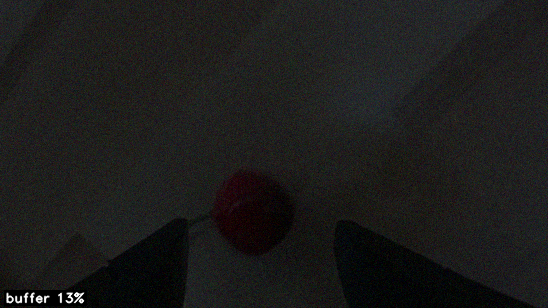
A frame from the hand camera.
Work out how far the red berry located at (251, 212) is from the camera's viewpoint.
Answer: 10.1 cm
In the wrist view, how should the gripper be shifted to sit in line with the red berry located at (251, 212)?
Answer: 0.4 cm left, 1.0 cm up
